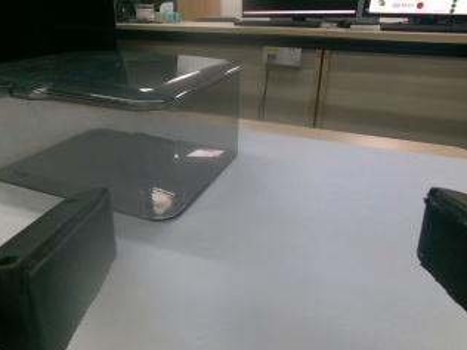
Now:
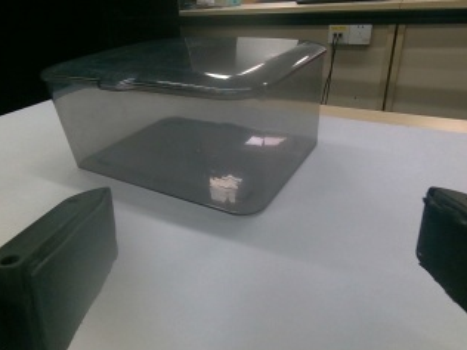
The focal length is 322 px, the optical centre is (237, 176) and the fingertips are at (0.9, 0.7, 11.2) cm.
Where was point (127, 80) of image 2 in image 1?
[42, 89]
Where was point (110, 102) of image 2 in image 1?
[24, 111]
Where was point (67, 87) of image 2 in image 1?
out of view
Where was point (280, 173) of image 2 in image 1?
[198, 181]
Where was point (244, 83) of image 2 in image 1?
[158, 95]
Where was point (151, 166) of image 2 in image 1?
[69, 175]
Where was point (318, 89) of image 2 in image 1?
[236, 104]
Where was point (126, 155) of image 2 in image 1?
[44, 166]
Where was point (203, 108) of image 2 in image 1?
[117, 119]
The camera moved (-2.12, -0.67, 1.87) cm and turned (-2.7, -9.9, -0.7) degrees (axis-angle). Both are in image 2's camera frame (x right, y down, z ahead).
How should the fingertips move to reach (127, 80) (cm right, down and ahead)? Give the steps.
Match in image 1: (42, 89)
Lens distortion: small, but there's too little parallax to triangulate reliably
Estimated depth ≈ 24.2 cm
Right of the camera = (x - centre x) * depth / focal length = (127 - 237) * 24.2 / 322 = -8.3 cm
Down from the camera = (y - centre y) * depth / focal length = (80 - 176) * 24.2 / 322 = -7.2 cm
Offset = (right, down, depth) - fingertips = (-8.3, -7.2, 24.2) - (0.9, 0.7, 11.2) = (-9.2, -7.9, 13.0) cm
Between the fingers? no
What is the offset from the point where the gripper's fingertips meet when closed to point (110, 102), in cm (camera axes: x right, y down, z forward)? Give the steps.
Match in image 1: (24, 111)
Lens distortion: small, but there's too little parallax to triangulate reliably
Estimated depth ≈ 26.5 cm
Right of the camera = (x - centre x) * depth / focal length = (110 - 237) * 26.5 / 322 = -10.5 cm
Down from the camera = (y - centre y) * depth / focal length = (102 - 176) * 26.5 / 322 = -6.1 cm
Offset = (right, down, depth) - fingertips = (-10.5, -6.1, 26.5) - (0.9, 0.7, 11.2) = (-11.4, -6.8, 15.3) cm
Between the fingers? no
